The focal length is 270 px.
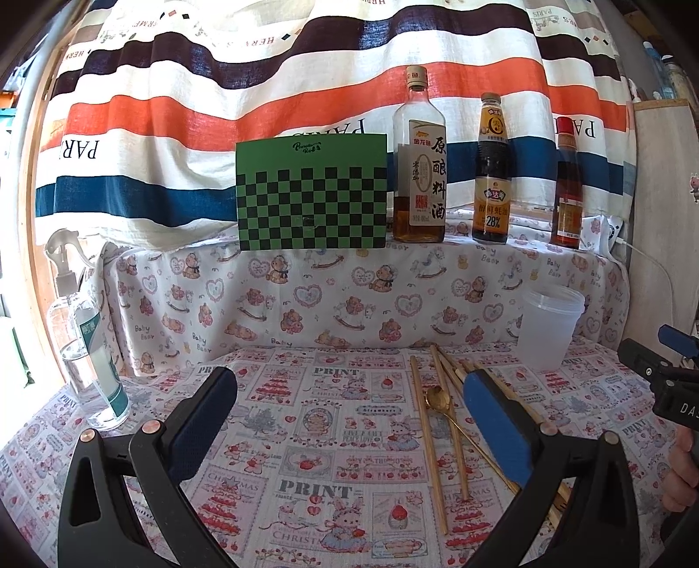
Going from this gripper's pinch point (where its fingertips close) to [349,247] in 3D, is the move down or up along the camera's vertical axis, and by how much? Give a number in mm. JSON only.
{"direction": "up", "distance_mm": 86}

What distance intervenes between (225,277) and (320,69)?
328 mm

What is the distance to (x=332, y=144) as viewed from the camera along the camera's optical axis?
0.26 m

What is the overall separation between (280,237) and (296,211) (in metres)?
0.04

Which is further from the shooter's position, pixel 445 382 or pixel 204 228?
pixel 204 228

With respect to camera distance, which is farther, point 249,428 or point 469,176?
point 469,176

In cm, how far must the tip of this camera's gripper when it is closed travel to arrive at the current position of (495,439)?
8.0

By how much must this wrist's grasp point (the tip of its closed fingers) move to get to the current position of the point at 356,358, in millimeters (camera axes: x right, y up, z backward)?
(12, -54, -216)

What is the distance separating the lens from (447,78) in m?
0.29

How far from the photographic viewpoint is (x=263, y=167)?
26.9 centimetres

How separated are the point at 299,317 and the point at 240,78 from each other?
41.0 centimetres

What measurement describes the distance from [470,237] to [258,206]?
0.34m

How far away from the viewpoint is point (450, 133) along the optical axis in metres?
0.34

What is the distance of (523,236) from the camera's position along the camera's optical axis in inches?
16.60

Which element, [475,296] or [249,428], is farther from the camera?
[475,296]

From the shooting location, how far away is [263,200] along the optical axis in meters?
0.28

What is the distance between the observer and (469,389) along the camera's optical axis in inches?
3.73

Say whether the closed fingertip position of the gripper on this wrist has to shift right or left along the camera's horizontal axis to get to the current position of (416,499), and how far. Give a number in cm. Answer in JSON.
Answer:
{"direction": "right", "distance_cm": 5.0}

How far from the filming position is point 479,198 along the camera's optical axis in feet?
1.16

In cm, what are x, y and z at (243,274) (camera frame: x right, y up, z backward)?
(-13.6, 2.2, -33.0)

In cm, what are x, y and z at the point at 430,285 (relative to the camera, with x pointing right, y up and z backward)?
(10.8, 0.8, -34.2)

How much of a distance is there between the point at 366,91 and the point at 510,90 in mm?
232

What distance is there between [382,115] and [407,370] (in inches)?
14.17

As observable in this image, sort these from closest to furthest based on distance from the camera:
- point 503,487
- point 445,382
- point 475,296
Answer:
point 503,487 → point 445,382 → point 475,296

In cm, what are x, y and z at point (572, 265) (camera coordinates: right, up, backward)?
(37.2, 4.4, -32.9)

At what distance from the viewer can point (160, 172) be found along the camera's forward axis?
0.30 m

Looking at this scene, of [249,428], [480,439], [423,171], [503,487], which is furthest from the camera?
[423,171]
